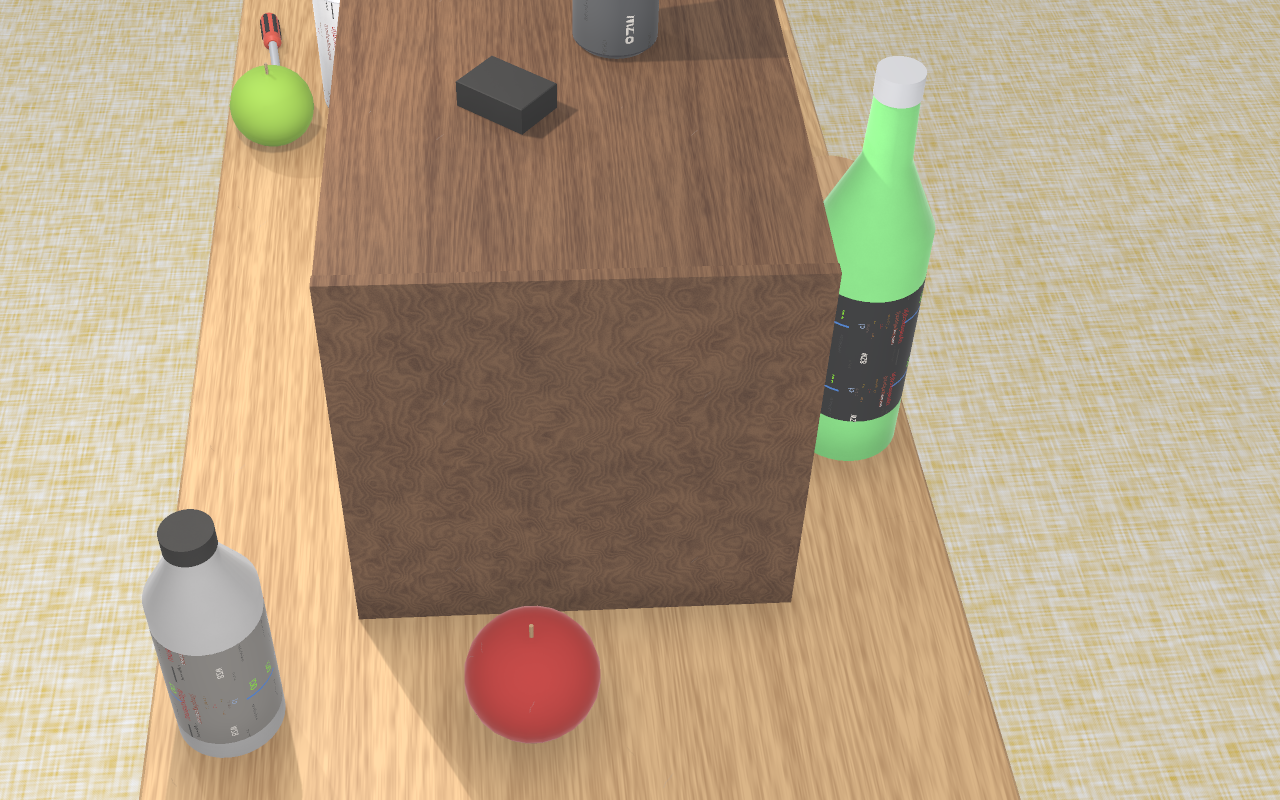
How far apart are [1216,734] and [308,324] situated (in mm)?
1147

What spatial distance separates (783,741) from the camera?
1.00 m

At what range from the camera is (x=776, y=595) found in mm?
1065

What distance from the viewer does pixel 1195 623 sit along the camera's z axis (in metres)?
1.93

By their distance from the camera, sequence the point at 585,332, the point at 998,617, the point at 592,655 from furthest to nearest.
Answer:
the point at 998,617 → the point at 592,655 → the point at 585,332

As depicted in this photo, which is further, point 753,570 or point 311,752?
point 753,570

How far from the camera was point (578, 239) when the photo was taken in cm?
88.6

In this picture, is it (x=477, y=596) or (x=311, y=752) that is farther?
(x=477, y=596)

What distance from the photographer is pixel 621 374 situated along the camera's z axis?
913 mm

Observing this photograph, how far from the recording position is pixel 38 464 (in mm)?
2054

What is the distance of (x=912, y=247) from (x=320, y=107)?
2.069ft

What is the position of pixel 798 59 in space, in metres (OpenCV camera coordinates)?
(0.147, -0.315, 1.518)

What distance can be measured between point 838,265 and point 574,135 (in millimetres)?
182

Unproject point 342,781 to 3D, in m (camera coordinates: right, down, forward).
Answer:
(-0.175, 0.225, 0.967)

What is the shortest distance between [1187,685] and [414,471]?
1.22 metres

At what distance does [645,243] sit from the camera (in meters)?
0.89

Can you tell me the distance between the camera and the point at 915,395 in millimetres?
2189
